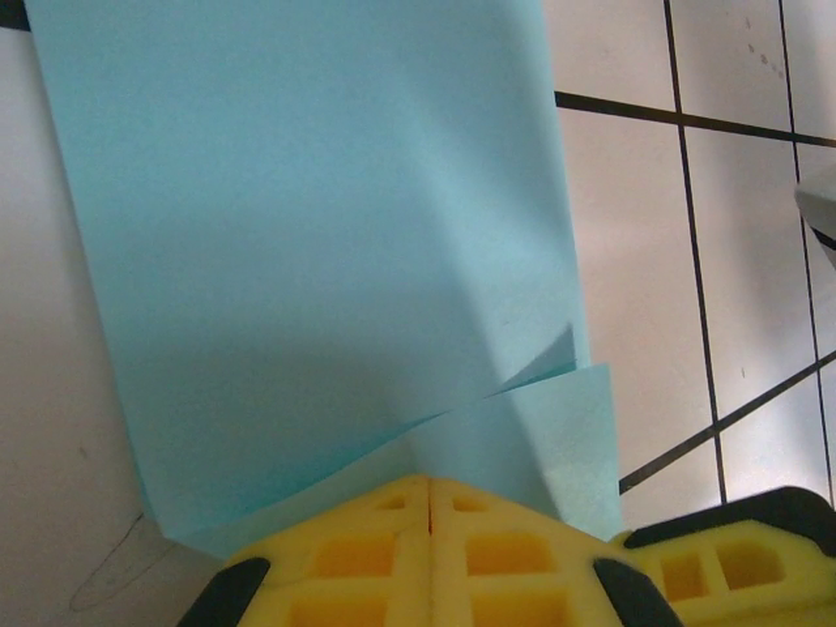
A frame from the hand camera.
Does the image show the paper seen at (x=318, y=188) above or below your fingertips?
above
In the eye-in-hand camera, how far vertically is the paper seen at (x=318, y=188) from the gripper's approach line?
up 53 mm
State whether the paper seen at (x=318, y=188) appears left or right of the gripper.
left
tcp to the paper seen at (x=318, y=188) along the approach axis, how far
about 19 mm
